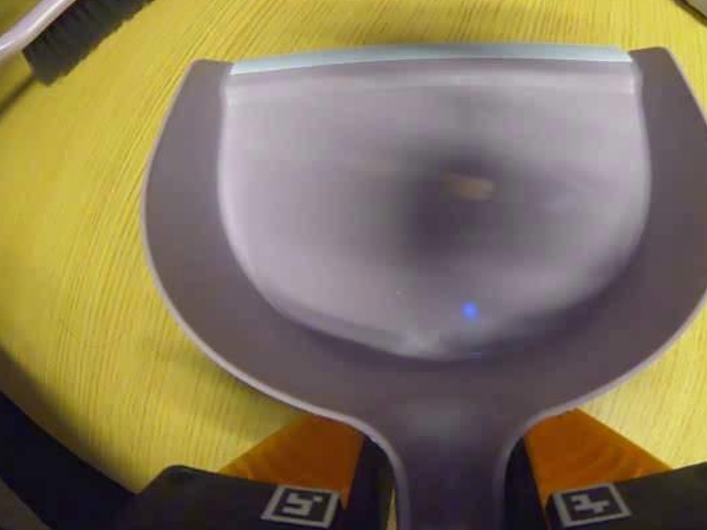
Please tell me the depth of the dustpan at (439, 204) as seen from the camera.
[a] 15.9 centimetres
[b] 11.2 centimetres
[a]
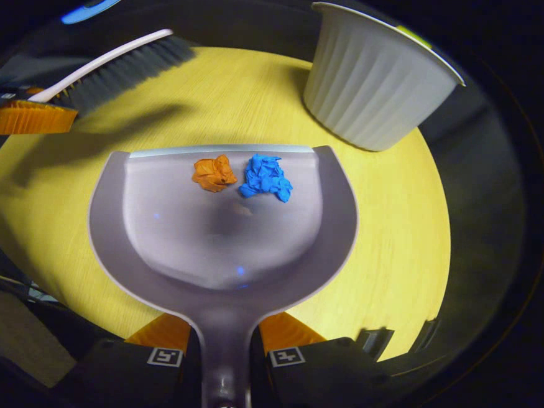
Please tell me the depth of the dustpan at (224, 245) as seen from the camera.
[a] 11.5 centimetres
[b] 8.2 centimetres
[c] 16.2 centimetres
[c]
